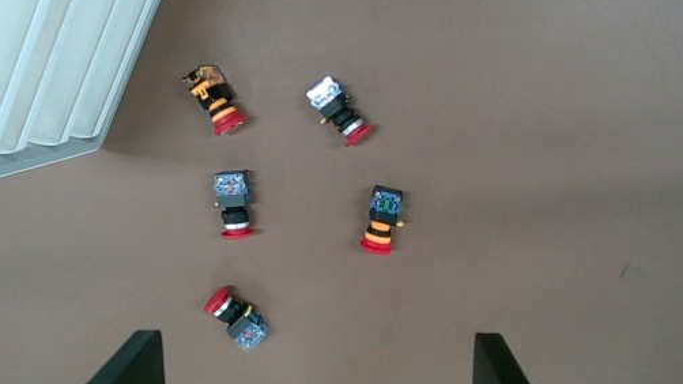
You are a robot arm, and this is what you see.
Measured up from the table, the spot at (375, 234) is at 1.1 in.
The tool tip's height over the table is 18.3 in.
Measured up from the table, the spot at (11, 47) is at 8.8 in.
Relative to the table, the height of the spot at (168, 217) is 0.0 in.
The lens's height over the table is 24.3 in.
